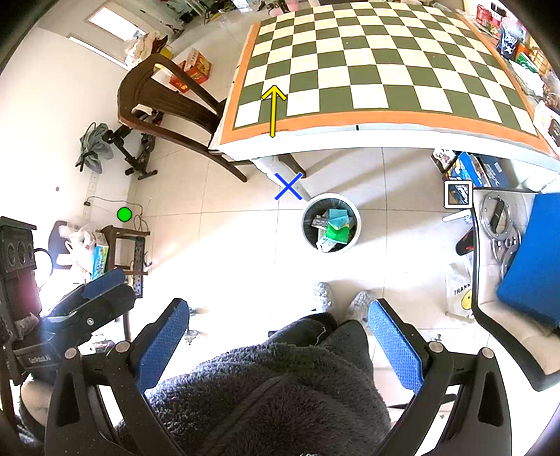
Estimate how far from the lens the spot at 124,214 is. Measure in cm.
The camera is 186.2 cm from the spot at 124,214.
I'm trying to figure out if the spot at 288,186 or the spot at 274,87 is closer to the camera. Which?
It looks like the spot at 274,87 is nearer.
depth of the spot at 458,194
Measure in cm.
The depth is 73.0 cm.
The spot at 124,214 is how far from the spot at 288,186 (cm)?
Best guess: 198.4 cm.
